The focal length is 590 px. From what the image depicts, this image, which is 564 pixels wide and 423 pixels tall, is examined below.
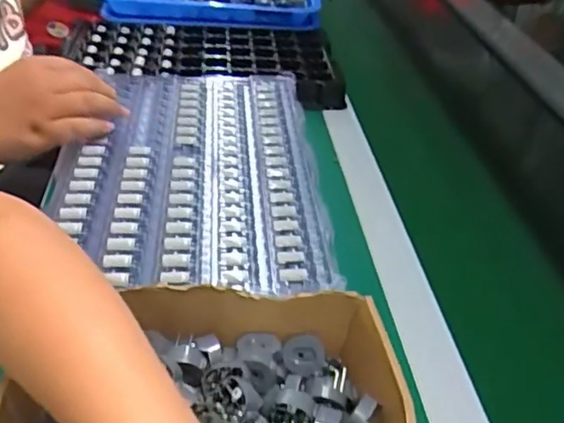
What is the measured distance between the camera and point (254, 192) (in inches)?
20.69

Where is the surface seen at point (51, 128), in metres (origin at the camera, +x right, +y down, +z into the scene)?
(-0.210, -0.076, 0.540)

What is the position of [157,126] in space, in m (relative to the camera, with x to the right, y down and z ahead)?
(-0.129, -0.089, 0.615)

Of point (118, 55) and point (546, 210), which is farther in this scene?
point (546, 210)

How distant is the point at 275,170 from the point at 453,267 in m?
1.020

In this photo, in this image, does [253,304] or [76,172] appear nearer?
[253,304]

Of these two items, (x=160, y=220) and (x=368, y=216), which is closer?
(x=160, y=220)

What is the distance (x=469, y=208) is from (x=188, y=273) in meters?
1.106

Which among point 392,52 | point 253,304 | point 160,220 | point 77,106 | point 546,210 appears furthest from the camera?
point 546,210

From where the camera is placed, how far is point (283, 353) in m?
0.392

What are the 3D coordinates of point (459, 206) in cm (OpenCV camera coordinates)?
(42.3, -1.1, 141.2)

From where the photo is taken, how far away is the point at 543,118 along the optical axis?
1436 millimetres

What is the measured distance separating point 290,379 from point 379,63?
806 millimetres

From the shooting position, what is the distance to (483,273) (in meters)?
1.444

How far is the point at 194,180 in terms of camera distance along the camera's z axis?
1.741 feet

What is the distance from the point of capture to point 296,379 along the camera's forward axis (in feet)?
1.206

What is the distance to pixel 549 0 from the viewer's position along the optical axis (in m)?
1.259

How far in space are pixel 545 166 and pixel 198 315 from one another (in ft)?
4.508

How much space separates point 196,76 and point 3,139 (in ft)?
0.771

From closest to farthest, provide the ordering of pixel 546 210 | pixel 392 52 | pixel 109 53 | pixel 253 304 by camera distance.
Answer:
1. pixel 253 304
2. pixel 109 53
3. pixel 392 52
4. pixel 546 210

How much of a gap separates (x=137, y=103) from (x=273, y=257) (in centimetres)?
30.8

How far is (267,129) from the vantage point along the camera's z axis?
613 mm

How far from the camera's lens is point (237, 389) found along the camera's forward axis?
334mm
